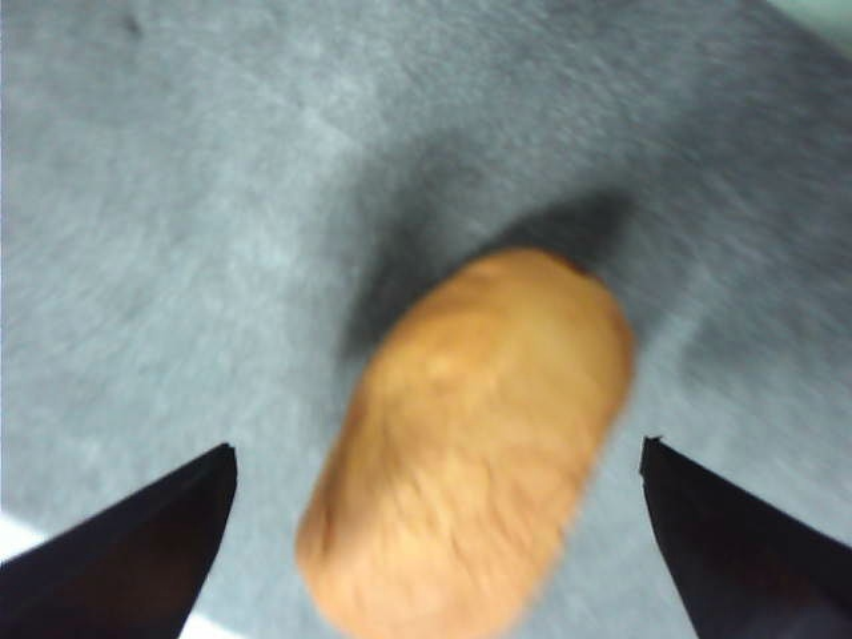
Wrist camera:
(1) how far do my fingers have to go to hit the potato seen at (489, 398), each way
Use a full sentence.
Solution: In the tool frame, the potato seen at (489, 398) is offset from the fingertips by 0.8 centimetres right, 2.2 centimetres up and 1.4 centimetres back.
